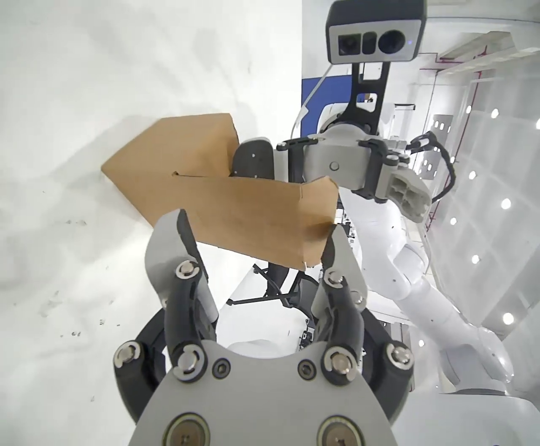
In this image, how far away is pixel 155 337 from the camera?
75 mm

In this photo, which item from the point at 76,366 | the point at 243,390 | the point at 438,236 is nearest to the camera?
the point at 243,390

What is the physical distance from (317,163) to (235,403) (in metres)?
0.179

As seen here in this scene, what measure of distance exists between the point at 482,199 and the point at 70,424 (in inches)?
293.88

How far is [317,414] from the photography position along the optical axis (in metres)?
0.049

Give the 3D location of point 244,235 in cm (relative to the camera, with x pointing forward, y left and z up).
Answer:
(15.0, 1.3, -0.5)

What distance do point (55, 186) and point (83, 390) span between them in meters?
0.177

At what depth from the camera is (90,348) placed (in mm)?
166

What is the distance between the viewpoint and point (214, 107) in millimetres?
262

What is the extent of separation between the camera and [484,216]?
471.4cm

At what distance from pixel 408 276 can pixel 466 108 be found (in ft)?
23.743

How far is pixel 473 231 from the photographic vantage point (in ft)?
16.244

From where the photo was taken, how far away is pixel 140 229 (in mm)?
196

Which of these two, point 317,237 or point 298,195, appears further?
point 317,237

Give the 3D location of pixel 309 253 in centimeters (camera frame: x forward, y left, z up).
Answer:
(13.9, -3.2, -1.7)

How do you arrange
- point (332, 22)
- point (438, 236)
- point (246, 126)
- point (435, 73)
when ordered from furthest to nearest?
point (438, 236) → point (435, 73) → point (246, 126) → point (332, 22)

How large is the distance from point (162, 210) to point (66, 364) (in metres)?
0.148

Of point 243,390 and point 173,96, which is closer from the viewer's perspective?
point 243,390

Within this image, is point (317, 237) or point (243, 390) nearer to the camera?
point (243, 390)

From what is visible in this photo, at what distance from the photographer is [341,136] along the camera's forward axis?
18.6cm

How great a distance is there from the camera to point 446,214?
19.083 ft

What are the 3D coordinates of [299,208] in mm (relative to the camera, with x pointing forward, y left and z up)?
(114, -21, 11)

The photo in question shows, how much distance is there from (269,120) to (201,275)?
407 millimetres
